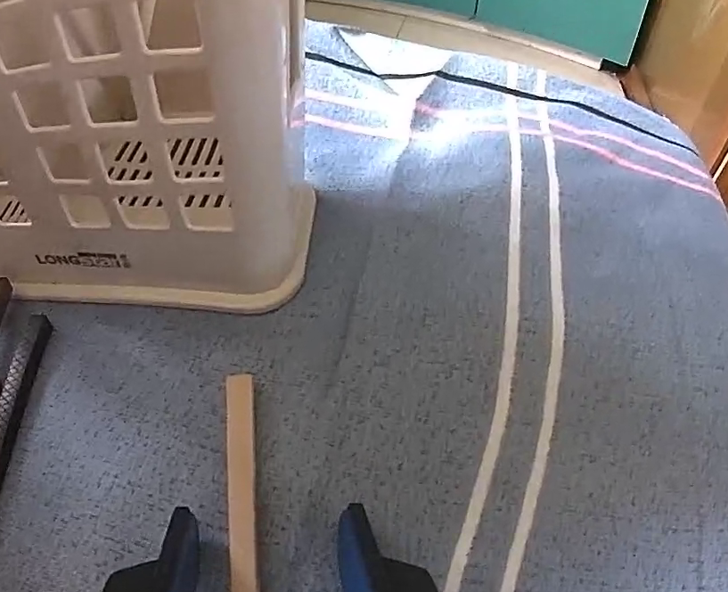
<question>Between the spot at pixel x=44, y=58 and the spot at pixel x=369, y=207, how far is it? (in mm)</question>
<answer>117</answer>
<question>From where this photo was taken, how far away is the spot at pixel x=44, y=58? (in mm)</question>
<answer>101</answer>
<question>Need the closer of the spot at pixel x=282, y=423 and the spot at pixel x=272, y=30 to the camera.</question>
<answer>spot at pixel x=272, y=30</answer>
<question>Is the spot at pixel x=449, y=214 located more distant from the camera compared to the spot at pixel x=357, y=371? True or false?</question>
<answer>True</answer>
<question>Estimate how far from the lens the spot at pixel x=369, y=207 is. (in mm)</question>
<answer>190</answer>
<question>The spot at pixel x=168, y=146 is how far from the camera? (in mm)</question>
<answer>124</answer>
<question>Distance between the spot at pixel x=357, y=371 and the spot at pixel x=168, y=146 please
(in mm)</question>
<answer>77</answer>
